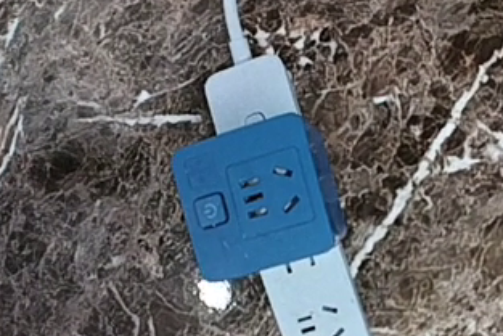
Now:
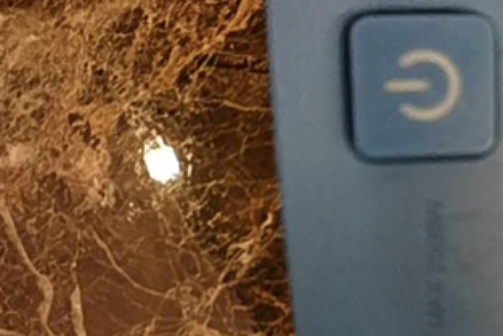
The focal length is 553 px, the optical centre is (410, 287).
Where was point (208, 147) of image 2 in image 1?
hidden
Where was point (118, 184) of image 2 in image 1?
[163, 266]
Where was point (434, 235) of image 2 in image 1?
[222, 241]
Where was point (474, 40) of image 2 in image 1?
[217, 199]
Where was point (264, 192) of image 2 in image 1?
hidden
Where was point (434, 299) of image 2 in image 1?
[226, 256]
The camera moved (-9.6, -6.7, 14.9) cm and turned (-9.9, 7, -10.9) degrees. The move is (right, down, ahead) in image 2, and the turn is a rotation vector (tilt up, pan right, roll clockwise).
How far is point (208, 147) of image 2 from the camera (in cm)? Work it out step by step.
Same point in image 1: hidden, so can't triangulate
Estimated depth ≈ 12.6 cm
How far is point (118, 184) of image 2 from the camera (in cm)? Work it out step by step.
Same point in image 1: (163, 266)
Lens distortion: too large to triangulate
Estimated depth ≈ 12.6 cm
